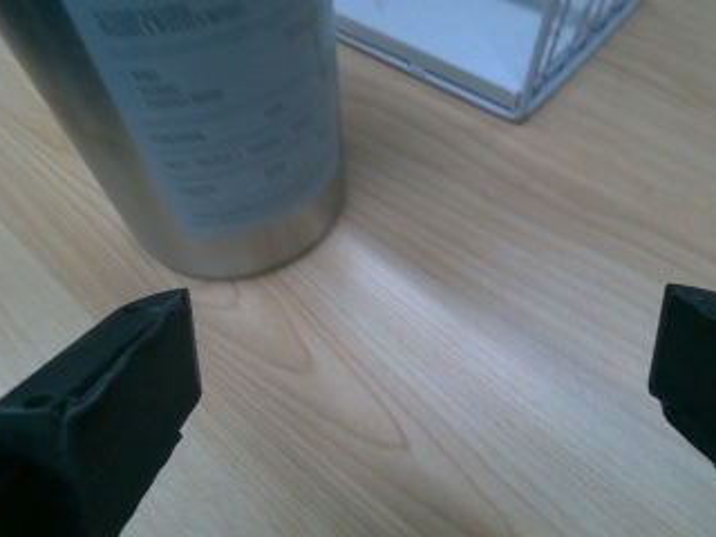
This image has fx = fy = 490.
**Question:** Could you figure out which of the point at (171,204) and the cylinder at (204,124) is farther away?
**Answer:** point at (171,204)

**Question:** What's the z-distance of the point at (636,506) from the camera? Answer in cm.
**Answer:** 13.5

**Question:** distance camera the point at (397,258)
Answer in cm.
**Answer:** 18.6

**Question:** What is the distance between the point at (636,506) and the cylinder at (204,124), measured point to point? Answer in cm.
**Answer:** 15.9

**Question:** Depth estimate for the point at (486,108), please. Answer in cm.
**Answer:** 23.0

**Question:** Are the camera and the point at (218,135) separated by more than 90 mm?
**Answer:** yes

